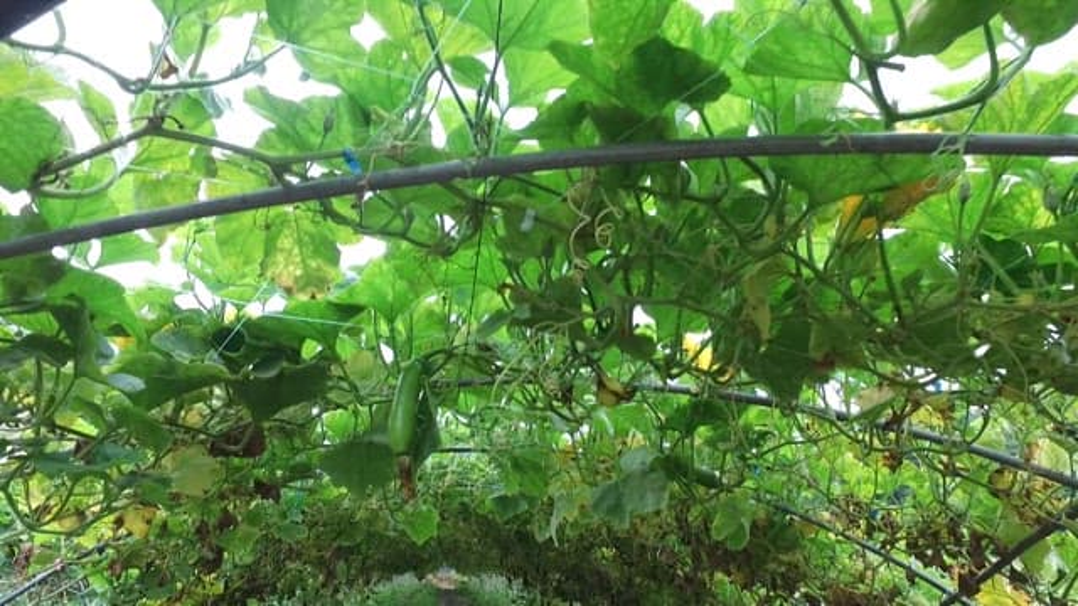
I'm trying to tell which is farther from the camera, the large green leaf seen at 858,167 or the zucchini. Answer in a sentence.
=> Looking at the large green leaf seen at 858,167 and the zucchini, the one further back is the zucchini.
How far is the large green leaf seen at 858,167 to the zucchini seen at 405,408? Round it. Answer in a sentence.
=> The segment joining the large green leaf seen at 858,167 and the zucchini seen at 405,408 has a length of 79 cm.
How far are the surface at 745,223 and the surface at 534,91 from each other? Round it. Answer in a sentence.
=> The surface at 745,223 and the surface at 534,91 sit about 32 cm from each other.
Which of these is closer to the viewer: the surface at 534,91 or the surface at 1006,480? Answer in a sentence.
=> Of the surface at 534,91 and the surface at 1006,480, the one in front from the camera's view is the surface at 534,91.
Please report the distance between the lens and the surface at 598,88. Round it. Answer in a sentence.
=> The surface at 598,88 has a depth from the camera of 151 cm.
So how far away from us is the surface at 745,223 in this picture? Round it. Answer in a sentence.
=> In camera coordinates, the surface at 745,223 has a depth of 168 cm.
